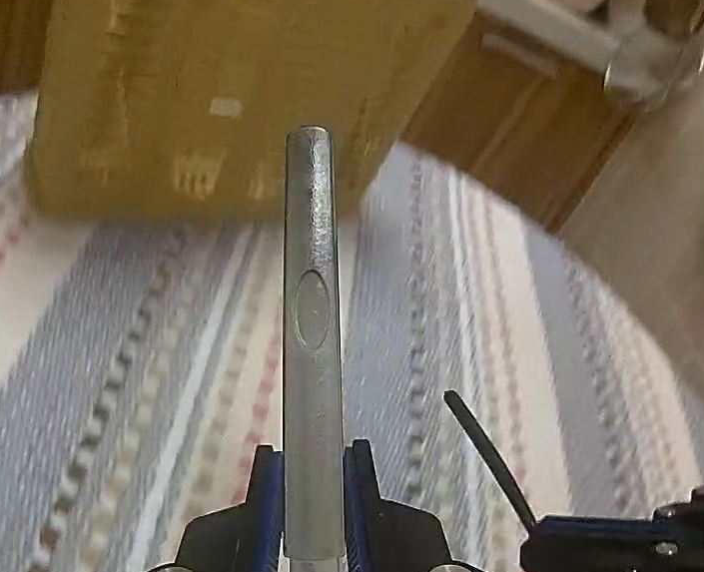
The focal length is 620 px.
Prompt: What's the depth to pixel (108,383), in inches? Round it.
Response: ~8 in

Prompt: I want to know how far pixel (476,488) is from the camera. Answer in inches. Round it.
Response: ~9 in

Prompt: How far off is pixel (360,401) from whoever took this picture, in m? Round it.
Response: ~0.25 m

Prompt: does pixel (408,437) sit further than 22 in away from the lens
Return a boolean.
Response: False

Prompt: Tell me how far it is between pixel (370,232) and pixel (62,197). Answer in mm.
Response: ~164 mm

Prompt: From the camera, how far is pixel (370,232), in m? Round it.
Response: ~0.34 m

